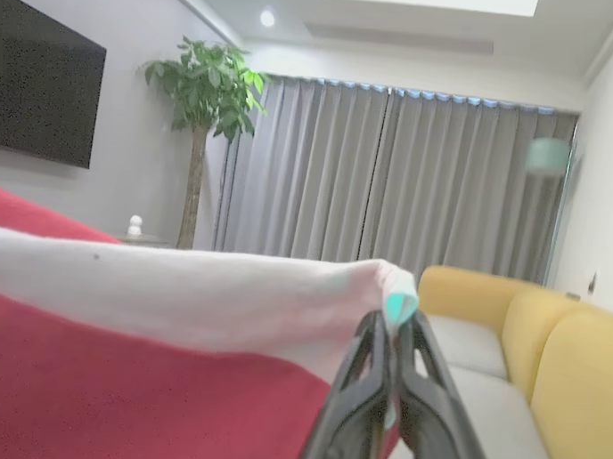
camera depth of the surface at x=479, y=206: 3.6 meters
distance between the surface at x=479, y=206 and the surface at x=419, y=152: 0.7 meters
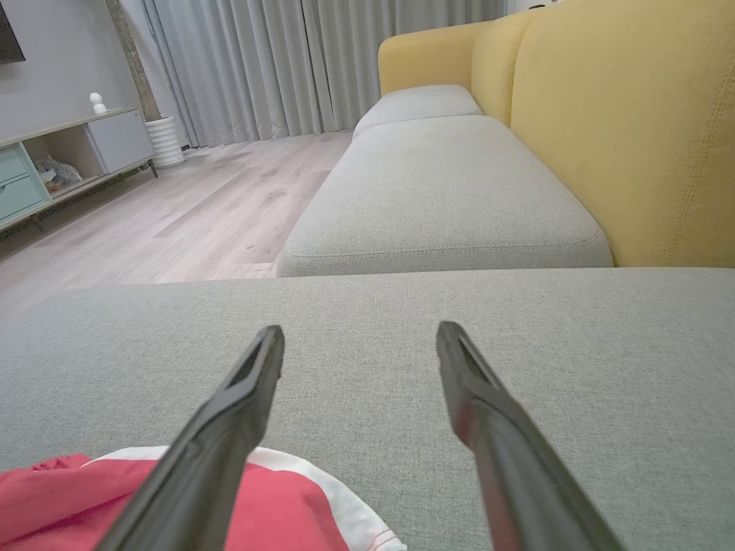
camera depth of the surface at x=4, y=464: 0.3 meters
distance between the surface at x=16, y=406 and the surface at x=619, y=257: 0.8 meters
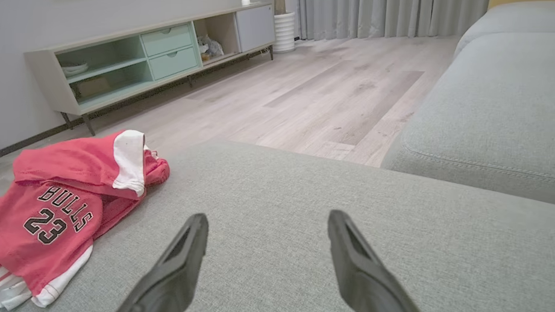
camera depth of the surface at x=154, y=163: 0.4 meters
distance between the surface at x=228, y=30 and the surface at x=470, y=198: 2.7 meters
